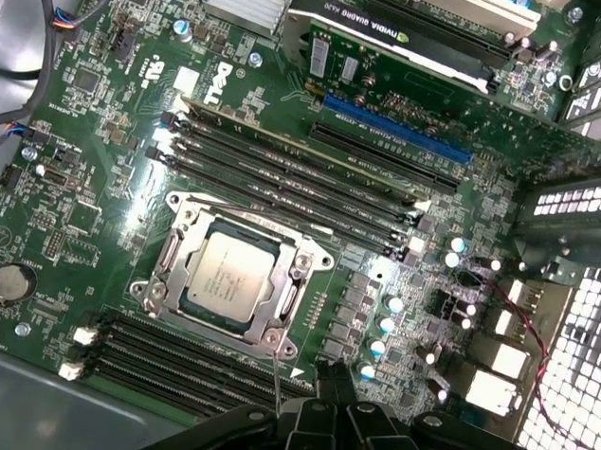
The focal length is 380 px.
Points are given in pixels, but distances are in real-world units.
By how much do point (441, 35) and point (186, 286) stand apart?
20.2cm

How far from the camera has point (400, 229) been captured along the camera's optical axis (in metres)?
0.209

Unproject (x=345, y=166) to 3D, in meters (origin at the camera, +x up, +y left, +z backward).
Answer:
(0.029, -0.022, -0.186)

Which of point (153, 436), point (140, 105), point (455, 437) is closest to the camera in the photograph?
point (455, 437)

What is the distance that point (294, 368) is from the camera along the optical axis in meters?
0.213

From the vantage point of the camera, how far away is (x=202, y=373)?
210 millimetres

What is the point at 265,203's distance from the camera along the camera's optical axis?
0.212 m

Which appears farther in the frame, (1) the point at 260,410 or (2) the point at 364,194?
(2) the point at 364,194

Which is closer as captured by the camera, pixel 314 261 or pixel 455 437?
pixel 455 437

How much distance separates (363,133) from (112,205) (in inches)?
5.91

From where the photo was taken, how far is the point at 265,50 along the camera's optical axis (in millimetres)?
218

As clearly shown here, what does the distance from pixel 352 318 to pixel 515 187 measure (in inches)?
4.85

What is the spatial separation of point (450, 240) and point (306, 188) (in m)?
0.086

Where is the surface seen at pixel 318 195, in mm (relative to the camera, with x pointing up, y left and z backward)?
(17, -10, -214)

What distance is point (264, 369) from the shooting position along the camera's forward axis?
8.39 inches

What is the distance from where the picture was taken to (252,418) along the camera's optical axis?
0.329ft

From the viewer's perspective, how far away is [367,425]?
10.0 centimetres
